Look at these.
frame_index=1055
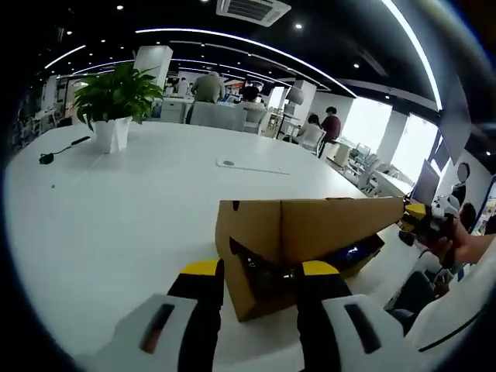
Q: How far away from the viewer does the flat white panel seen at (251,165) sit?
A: Roughly 62.8 cm
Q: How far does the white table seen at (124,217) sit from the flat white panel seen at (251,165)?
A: Roughly 47.8 cm
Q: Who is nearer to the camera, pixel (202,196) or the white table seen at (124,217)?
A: The white table seen at (124,217)
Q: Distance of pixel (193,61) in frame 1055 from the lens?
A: Roughly 466.7 cm
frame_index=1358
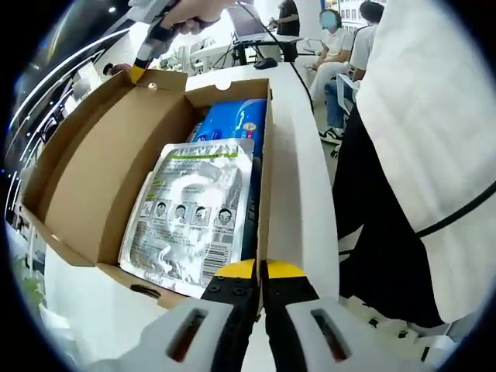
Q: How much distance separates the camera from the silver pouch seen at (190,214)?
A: Roughly 14.1 cm
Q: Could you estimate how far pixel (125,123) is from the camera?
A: Roughly 16.5 cm
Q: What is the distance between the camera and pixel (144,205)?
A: Roughly 14.8 cm
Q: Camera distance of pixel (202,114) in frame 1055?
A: Roughly 117.7 cm
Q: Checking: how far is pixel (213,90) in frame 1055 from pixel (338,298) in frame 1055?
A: Roughly 286.6 cm
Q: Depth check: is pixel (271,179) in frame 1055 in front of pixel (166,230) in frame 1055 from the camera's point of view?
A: No
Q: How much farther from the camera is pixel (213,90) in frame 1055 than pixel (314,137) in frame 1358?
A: 200.5 cm
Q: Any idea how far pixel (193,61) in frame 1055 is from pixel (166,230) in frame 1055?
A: Roughly 716.0 cm
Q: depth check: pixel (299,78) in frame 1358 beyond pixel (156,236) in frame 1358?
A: Yes
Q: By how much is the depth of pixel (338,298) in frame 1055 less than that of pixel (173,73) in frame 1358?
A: 14.8 cm
